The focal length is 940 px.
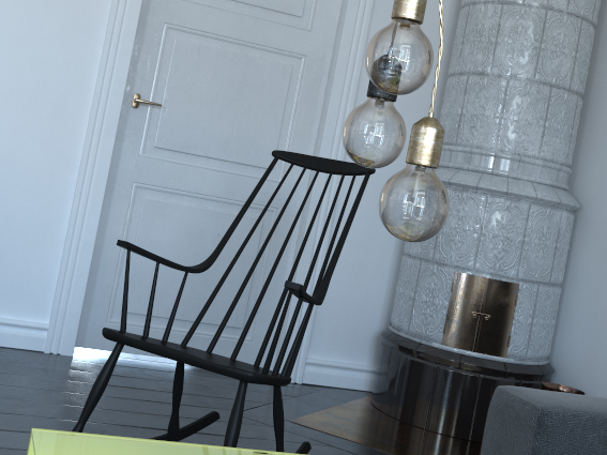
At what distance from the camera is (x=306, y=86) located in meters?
4.34

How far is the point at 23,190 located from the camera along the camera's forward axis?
3.93m

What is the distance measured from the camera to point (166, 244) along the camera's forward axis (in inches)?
166

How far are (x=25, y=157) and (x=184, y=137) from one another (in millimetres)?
696

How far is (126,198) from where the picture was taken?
13.5 ft

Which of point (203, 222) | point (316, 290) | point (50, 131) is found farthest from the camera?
point (203, 222)

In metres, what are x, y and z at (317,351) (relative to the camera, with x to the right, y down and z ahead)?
(0.06, 0.57, 4.44)

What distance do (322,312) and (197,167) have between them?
2.93 feet

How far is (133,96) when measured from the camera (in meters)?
4.09

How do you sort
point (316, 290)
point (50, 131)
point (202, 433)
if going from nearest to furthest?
point (316, 290), point (202, 433), point (50, 131)

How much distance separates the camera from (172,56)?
4125 millimetres

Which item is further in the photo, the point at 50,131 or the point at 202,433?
the point at 50,131

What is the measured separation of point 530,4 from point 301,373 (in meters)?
1.93

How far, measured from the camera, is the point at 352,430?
12.2ft

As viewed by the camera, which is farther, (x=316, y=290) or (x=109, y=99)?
(x=109, y=99)

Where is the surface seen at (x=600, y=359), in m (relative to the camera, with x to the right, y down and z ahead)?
(1.21, 0.53, 3.93)

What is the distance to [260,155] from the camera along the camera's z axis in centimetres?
430

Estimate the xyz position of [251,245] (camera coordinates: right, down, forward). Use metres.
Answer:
(-0.24, 0.08, 4.33)

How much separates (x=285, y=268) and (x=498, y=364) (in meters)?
1.07

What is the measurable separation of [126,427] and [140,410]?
0.78ft

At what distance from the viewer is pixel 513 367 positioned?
12.9ft

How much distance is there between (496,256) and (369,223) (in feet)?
2.41

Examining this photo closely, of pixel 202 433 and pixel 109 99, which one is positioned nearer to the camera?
pixel 202 433
